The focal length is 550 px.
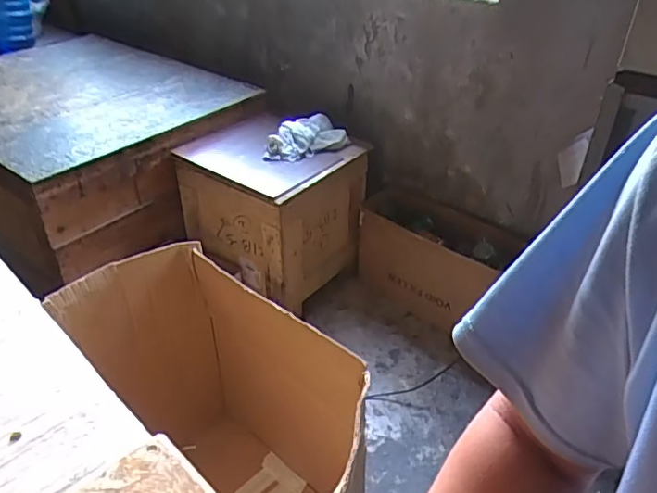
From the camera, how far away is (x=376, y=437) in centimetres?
157.4

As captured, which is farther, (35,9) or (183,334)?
(35,9)

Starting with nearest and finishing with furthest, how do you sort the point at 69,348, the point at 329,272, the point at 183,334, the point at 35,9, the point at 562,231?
the point at 562,231 < the point at 69,348 < the point at 183,334 < the point at 329,272 < the point at 35,9

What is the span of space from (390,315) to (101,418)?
4.506ft

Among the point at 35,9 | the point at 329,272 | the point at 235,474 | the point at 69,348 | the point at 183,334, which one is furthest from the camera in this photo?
the point at 35,9

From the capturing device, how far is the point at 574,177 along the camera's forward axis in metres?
1.47

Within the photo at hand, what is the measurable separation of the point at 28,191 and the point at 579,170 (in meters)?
1.47

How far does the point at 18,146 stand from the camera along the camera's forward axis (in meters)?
1.61

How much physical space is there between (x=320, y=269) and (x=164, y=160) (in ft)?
2.02

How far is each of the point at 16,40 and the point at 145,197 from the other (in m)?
1.09

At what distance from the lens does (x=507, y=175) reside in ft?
5.62

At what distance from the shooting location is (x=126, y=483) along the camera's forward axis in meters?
0.51

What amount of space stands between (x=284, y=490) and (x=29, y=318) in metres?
0.84

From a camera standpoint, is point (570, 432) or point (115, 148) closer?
point (570, 432)

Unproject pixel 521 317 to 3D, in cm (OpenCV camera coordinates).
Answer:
(11.7, 4.3, 33.7)

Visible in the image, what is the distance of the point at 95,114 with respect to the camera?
1794 millimetres

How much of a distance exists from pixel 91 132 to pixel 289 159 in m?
0.61

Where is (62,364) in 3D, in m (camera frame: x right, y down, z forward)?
(-0.370, 0.164, 0.769)

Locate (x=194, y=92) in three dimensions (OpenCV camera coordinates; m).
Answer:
(-0.470, -0.540, 1.937)

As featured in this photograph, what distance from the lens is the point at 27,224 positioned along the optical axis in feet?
5.20

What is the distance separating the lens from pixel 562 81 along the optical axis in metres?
1.49

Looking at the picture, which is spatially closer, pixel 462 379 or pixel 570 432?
pixel 570 432

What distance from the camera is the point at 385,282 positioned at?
1957 millimetres
